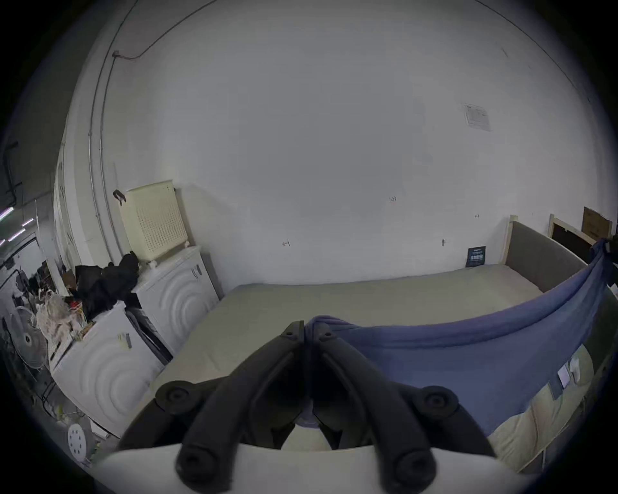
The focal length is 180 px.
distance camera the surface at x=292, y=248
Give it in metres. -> 1.097
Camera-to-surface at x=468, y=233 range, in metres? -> 0.869
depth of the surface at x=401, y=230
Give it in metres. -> 0.949
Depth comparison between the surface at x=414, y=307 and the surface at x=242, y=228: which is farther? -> surface at x=242, y=228
